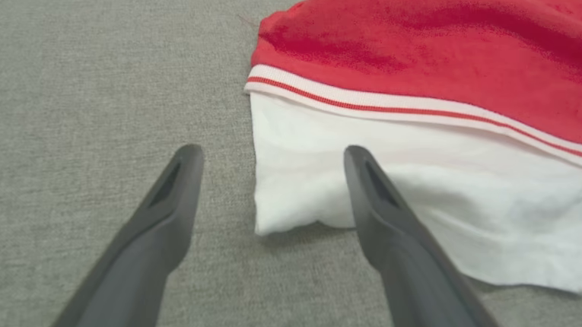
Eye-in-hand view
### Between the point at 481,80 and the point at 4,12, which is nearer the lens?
the point at 481,80

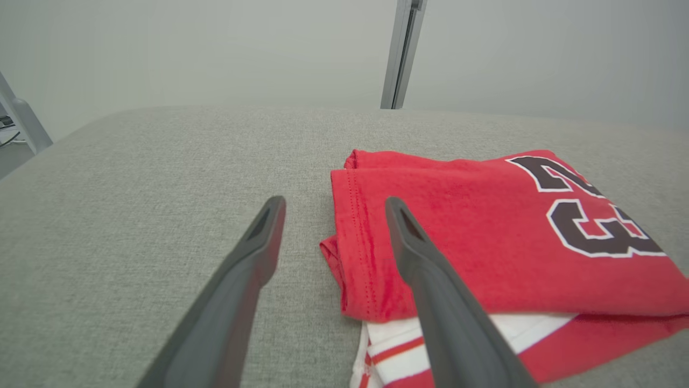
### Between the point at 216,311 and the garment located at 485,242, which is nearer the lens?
the point at 216,311

